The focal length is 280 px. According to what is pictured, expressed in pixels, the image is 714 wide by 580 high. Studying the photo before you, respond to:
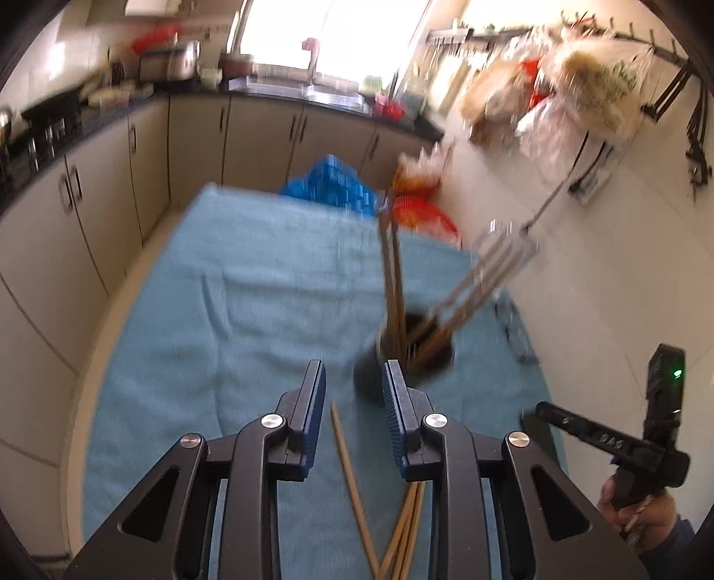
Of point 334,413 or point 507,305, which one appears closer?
point 334,413

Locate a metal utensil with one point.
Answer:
(500,263)

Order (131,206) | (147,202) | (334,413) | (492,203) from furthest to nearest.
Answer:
(147,202) > (131,206) > (492,203) > (334,413)

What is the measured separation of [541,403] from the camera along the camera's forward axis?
7.83 inches

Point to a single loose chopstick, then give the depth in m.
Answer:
[346, 460], 0.252 m

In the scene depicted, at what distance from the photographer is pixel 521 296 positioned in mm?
682

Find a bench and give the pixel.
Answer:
(188, 312)

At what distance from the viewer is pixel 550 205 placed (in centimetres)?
58.5

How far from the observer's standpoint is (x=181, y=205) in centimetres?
137.0

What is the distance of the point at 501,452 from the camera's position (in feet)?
0.202

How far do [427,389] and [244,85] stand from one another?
158.6 cm

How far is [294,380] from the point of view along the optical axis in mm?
295

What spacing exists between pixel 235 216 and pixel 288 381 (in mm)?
312

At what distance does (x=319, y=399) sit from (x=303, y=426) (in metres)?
0.023

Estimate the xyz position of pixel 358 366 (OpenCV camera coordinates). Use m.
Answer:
(0.004, 0.079, 0.306)

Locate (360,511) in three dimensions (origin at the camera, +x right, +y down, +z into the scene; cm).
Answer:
(0.6, 21.8, 21.7)

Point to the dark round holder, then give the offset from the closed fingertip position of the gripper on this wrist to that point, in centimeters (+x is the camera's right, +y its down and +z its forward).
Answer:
(417, 353), offset (6.7, 2.5, 15.4)

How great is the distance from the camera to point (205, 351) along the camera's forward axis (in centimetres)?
27.7

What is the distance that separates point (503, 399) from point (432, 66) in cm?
175.4

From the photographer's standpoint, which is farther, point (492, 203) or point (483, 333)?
point (492, 203)

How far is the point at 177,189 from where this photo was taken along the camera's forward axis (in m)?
1.283
